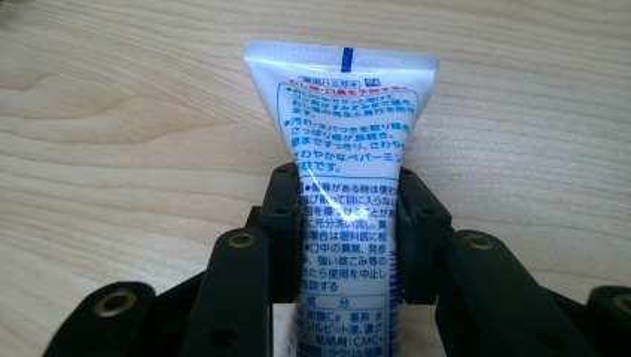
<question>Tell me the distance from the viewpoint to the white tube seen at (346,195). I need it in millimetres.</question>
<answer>Depth: 84 mm.</answer>
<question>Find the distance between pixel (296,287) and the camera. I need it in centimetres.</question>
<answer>Roughly 8.3 cm from the viewpoint.</answer>
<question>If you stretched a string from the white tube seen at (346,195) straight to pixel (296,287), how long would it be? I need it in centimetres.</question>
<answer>Best guess: 2.7 cm.</answer>
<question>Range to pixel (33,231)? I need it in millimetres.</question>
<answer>Close to 151 mm.</answer>
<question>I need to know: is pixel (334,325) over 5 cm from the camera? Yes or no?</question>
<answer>yes</answer>
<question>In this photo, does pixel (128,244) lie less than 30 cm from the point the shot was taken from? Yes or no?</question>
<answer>yes</answer>
